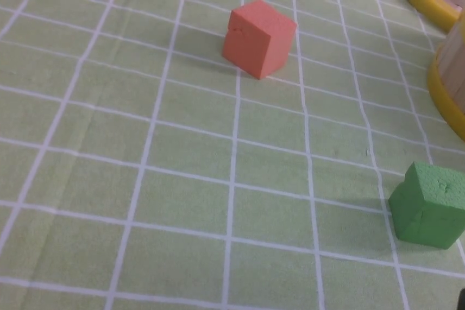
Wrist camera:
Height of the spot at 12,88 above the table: 0.000 m
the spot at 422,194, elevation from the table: 0.032 m
